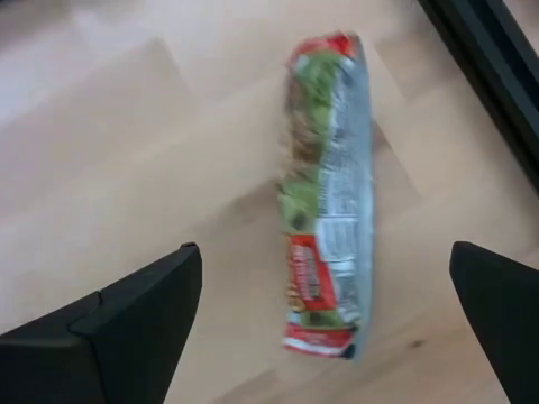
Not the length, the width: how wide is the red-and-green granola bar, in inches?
1.6
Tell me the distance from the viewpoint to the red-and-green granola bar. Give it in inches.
5.9
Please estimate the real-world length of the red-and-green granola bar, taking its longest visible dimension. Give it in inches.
5.3
